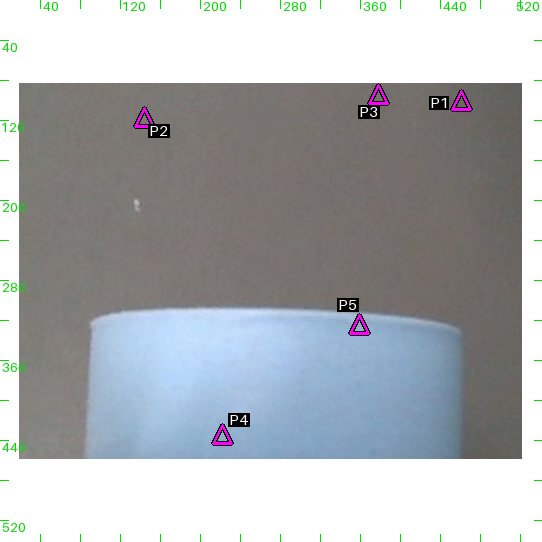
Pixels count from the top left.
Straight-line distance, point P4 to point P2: 33 centimeters.
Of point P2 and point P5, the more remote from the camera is point P2.
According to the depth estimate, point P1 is 41 centimeters from the camera.
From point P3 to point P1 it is 5 centimeters.
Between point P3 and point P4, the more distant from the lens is point P3.
